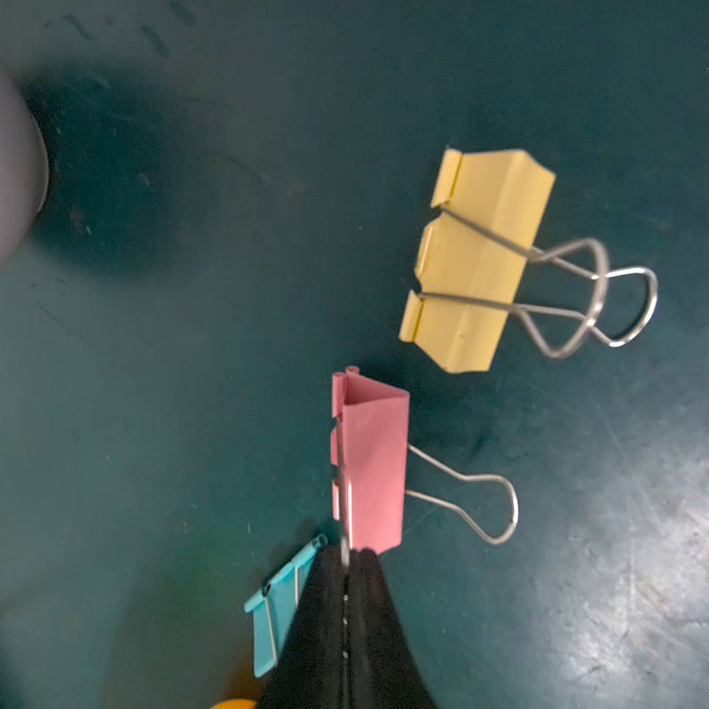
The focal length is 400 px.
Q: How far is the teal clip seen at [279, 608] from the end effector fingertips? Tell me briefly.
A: Around 3.1 in, I'd say.
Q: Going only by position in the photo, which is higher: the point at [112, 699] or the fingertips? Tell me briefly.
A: The fingertips are higher in the photo.
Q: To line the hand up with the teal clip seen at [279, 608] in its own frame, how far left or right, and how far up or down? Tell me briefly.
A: The gripper should go 0.9 in left and 2.6 in down.
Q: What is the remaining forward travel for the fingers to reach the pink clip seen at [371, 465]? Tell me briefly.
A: I'd say 1.2 in.
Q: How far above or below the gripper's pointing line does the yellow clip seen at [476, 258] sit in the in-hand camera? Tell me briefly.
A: Approximately 2.4 in up.
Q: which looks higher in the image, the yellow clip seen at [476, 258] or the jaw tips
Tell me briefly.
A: The yellow clip seen at [476, 258] is higher in the image.
